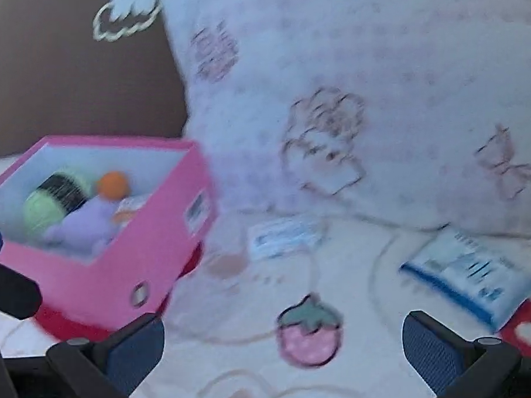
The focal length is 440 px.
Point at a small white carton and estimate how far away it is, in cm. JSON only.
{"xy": [284, 237], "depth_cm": 47.9}
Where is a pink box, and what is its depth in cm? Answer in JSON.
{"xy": [123, 278], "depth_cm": 39.1}
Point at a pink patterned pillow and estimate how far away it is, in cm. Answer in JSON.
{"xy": [433, 79], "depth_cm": 43.1}
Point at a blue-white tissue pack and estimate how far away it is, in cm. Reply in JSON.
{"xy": [471, 275], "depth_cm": 39.6}
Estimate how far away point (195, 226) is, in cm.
50.2
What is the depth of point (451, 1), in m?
0.40
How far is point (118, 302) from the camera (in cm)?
39.0
